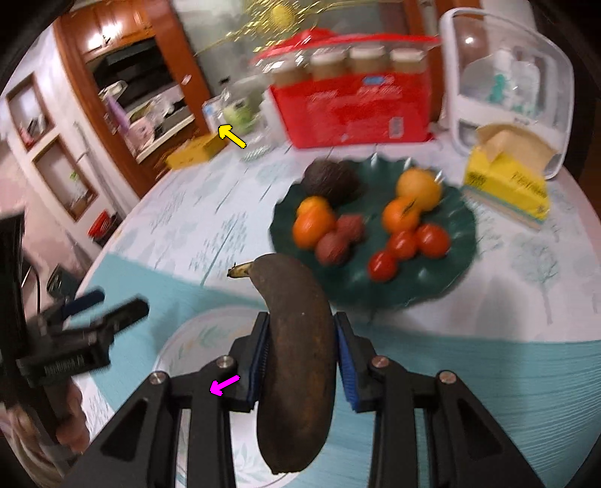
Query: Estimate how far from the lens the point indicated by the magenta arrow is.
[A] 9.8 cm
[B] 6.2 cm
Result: B
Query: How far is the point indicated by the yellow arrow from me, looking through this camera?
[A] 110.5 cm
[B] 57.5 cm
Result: B
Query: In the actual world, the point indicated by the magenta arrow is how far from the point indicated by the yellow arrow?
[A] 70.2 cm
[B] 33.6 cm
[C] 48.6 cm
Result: A
